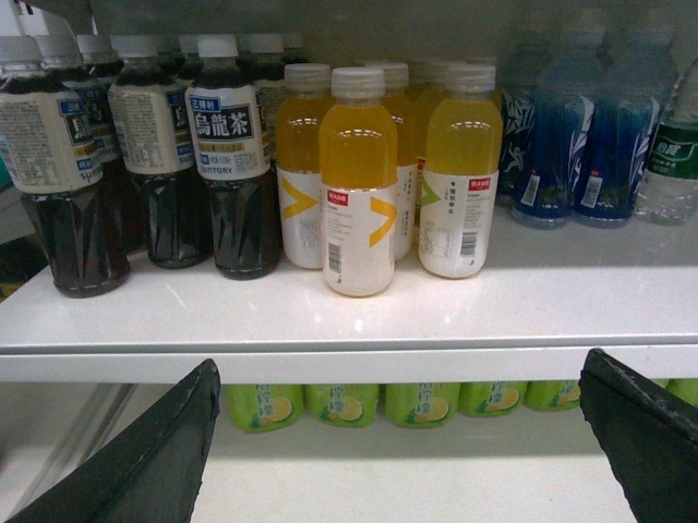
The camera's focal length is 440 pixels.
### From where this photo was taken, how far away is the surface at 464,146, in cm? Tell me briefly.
It's 35.9 cm away.

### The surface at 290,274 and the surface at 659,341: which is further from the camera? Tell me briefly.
The surface at 290,274 is the farther one.

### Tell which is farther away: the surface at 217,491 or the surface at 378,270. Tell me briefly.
The surface at 217,491.

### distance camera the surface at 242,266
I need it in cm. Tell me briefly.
Estimated at 40.5 cm.

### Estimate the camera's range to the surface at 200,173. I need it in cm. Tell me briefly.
About 37.8 cm.

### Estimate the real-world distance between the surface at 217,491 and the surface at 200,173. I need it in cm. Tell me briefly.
36.1 cm

